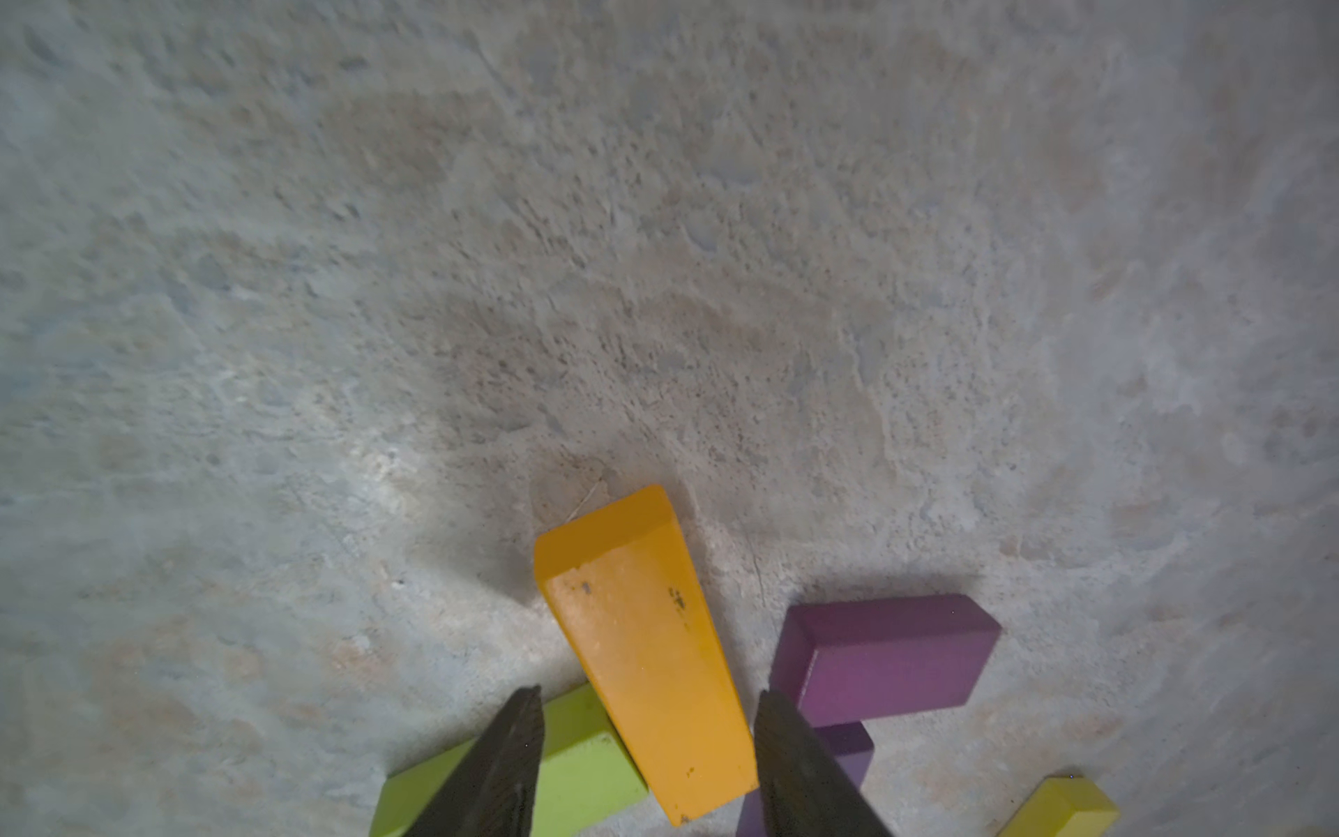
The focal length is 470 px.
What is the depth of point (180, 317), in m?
0.071
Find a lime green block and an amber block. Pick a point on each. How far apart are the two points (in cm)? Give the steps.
Lime green block: at (579, 767), depth ≈ 10.8 cm
Amber block: at (646, 652), depth ≈ 9.5 cm
Gap across the image ≈ 3.4 cm
Depth gap = 10.8 − 9.5 = 1.3 cm
Straight-line distance = √(gap across the image² + depth gap²) = √(3.4² + 1.3²) = 3.6 cm
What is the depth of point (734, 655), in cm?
12.6
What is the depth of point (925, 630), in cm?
12.1
